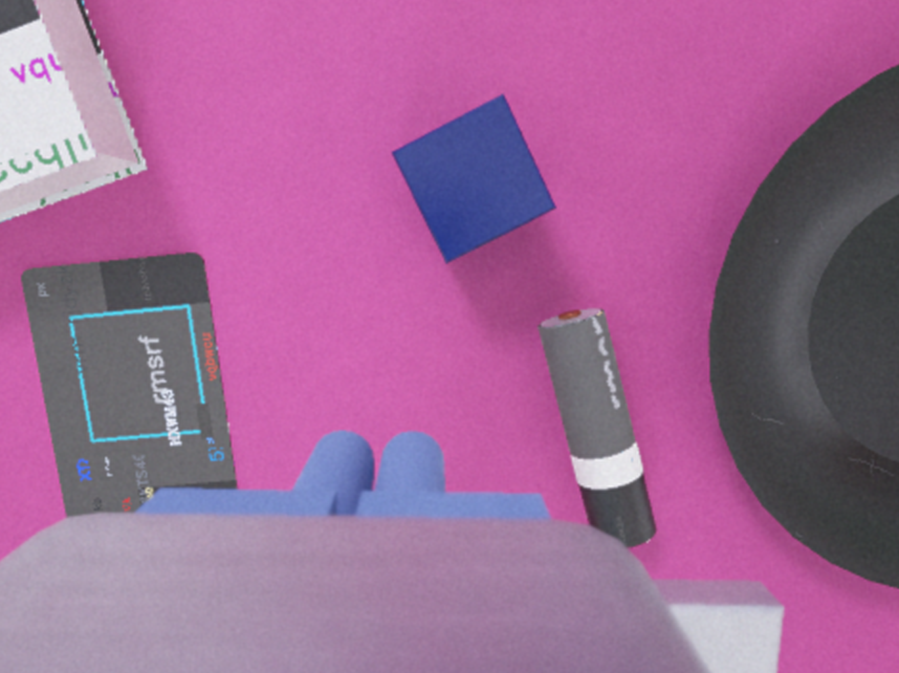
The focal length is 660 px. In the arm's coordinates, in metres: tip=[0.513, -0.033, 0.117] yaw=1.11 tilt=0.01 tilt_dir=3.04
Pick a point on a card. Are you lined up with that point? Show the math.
Card: pixel (129, 379)
Going straight down, the gripper lands at: (397, 391)
Error right in the image ~ -0.079 m
Error up in the image ~ 0.003 m
Image right, in the arm's axes = (cos(yaw), sin(yaw)) = (cos(1.11), sin(1.11)) = (0.445, 0.896)
Image up, in the arm's axes = (-sin(yaw), cos(yaw)) = (-0.896, 0.445)
Move = error right * image right + error up * image up = -0.079 * (0.445, 0.896) + 0.003 * (-0.896, 0.445) = (-0.038, -0.069) m
Target = tip + move = (0.513, -0.033) + (-0.038, -0.069) = (0.475, -0.102) m
Distance to move = sqrt((-0.038)**2 + (-0.069)**2) = 0.079 m
Lined up (within 0.02 m)? 0.079 >= 0.02, so no
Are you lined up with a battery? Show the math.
Battery: pixel (597, 425)
Going straight down, the gripper lands at: (397, 391)
Error right in the image ~ 0.055 m
Error up in the image ~ -0.005 m
Image right, in the arm's axes = (cos(yaw), sin(yaw)) = (cos(1.11), sin(1.11)) = (0.445, 0.896)
Image up, in the arm's axes = (-sin(yaw), cos(yaw)) = (-0.896, 0.445)
Move = error right * image right + error up * image up = 0.055 * (0.445, 0.896) + (-0.005) * (-0.896, 0.445) = (0.029, 0.047) m
Target = tip + move = (0.513, -0.033) + (0.029, 0.047) = (0.542, 0.014) m
Distance to move = sqrt(0.029**2 + 0.047**2) = 0.055 m
Lined up (within 0.02 m)? 0.055 >= 0.02, so no
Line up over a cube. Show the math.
Cube: pixel (475, 178)
Going straight down, the gripper lands at: (397, 391)
Error right in the image ~ 0.021 m
Error up in the image ~ 0.059 m
Image right, in the arm's axes = (cos(yaw), sin(yaw)) = (cos(1.11), sin(1.11)) = (0.445, 0.896)
Image up, in the arm's axes = (-sin(yaw), cos(yaw)) = (-0.896, 0.445)
Move = error right * image right + error up * image up = 0.021 * (0.445, 0.896) + 0.059 * (-0.896, 0.445) = (-0.044, 0.045) m
Target = tip + move = (0.513, -0.033) + (-0.044, 0.045) = (0.469, 0.012) m
Distance to move = sqrt((-0.044)**2 + 0.045**2) = 0.063 m
Lined up to begin with (within 0.02 m)? 0.063 >= 0.02, so no
